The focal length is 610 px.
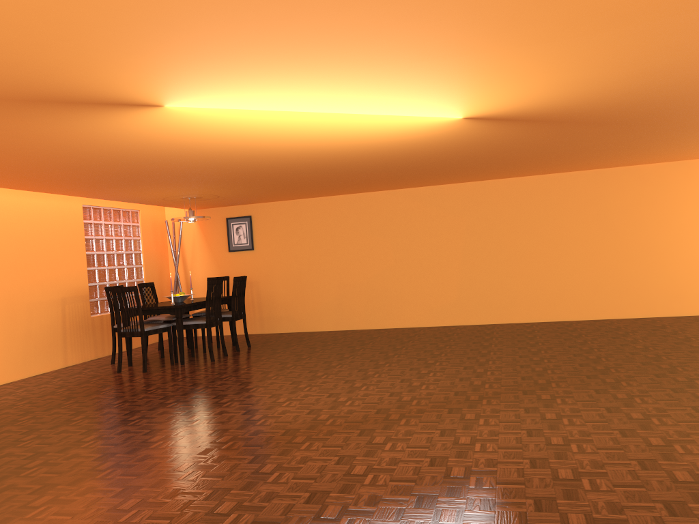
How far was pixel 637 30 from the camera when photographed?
2.35 metres

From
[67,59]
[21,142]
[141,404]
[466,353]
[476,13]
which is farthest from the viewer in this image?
[466,353]

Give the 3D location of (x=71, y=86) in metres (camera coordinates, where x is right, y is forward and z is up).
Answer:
(-1.17, 2.54, 0.73)

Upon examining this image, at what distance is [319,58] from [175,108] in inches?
37.2

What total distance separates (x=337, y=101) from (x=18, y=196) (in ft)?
13.6

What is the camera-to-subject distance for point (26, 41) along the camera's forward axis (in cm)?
203

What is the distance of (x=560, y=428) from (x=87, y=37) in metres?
2.66

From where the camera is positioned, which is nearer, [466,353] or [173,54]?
[173,54]

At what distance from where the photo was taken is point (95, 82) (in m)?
2.51

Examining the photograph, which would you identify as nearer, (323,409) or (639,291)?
(323,409)

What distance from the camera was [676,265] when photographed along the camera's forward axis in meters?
6.71

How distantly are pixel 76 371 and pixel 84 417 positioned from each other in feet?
7.15

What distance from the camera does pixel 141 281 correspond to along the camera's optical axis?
7.67 meters

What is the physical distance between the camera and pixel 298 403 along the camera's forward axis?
3904 mm

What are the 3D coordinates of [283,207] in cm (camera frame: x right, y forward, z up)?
(-85, 786, 71)

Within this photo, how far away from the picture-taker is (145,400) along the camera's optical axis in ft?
14.2

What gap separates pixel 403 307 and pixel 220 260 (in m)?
2.55

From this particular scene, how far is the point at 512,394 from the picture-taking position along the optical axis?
3.72 metres

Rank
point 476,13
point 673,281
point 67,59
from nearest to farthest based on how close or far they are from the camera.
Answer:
point 476,13 → point 67,59 → point 673,281

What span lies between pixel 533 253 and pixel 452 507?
17.5 feet

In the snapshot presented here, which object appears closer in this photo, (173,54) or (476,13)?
(476,13)

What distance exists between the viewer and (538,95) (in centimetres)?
328

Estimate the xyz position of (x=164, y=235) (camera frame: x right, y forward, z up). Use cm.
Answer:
(-251, 824, 36)
